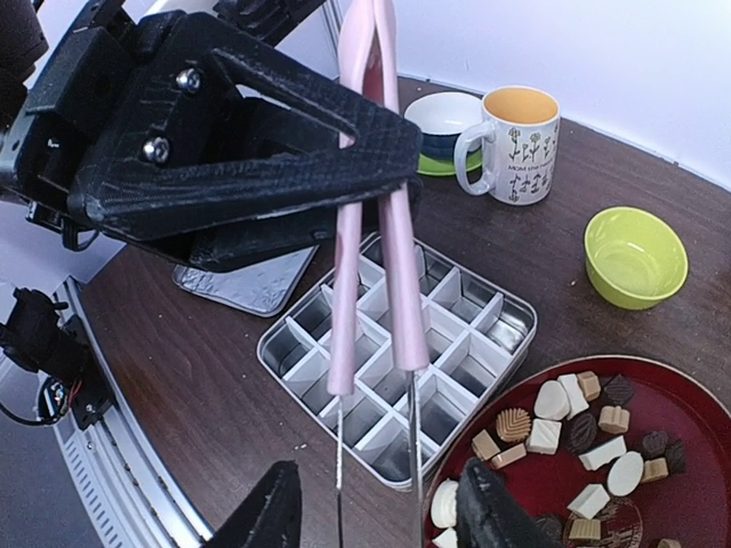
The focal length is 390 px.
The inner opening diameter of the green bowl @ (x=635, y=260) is 4.2 in.
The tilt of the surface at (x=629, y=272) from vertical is 85 degrees.
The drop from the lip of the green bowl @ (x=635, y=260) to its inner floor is 1.7 in.
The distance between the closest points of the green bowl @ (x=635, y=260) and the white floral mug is 3.0 in.
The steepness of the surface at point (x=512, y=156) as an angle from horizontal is 90 degrees.
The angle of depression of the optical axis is 52 degrees.
